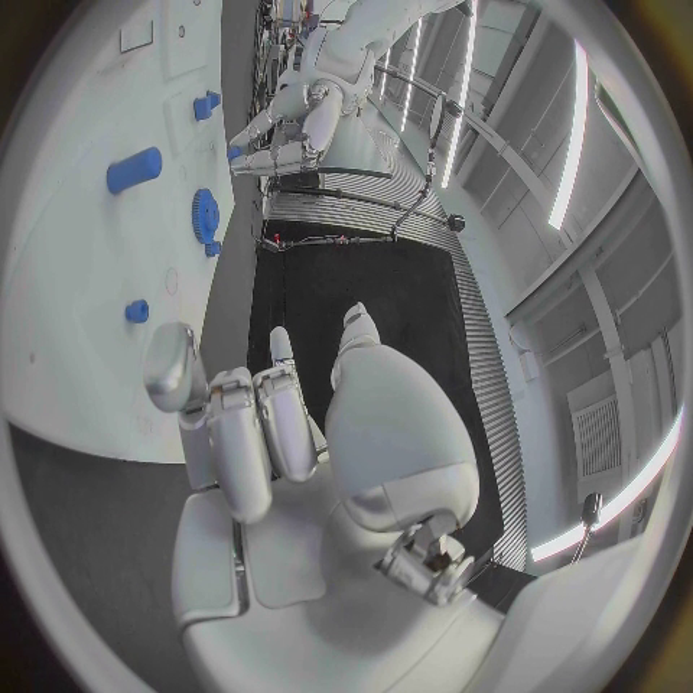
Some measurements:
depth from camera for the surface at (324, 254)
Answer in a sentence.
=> The estimated depth of the surface at (324, 254) from the camera is 1.07 m.
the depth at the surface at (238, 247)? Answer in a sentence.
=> The depth of the surface at (238, 247) is 0.44 m.
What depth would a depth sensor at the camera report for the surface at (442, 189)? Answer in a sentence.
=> Along the camera's viewing axis, the surface at (442, 189) is 2.09 m out.
